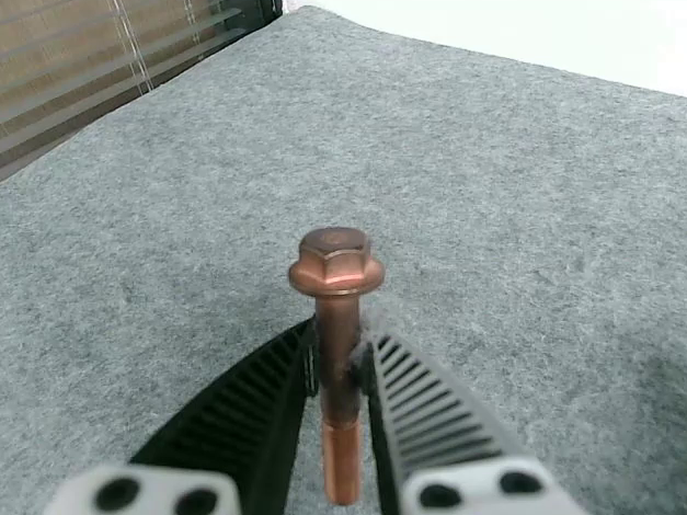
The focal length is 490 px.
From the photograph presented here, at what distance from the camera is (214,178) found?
14.83 inches

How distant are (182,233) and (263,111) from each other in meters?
0.152

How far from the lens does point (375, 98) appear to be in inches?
16.99

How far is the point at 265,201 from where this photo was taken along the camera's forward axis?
35.4 cm

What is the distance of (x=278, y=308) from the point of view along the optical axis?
29.0 centimetres

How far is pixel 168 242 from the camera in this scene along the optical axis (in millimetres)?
334

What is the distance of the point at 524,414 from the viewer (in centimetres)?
23.3

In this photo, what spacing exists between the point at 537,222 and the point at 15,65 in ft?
1.436

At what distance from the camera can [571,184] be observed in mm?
338

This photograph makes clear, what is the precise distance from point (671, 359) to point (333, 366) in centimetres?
21.0

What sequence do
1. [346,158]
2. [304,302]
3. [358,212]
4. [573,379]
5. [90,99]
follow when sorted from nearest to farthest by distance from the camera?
[573,379] → [304,302] → [358,212] → [346,158] → [90,99]

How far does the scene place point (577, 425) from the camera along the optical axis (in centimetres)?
22.8

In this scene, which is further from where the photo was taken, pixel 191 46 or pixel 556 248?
pixel 191 46

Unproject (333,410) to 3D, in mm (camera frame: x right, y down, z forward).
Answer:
(-2, 37, 121)

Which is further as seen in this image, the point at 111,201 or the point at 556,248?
the point at 111,201

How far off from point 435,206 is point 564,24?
8.77 inches

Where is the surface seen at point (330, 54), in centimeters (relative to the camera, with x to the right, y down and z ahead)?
(-1.3, -20.1, 49.0)
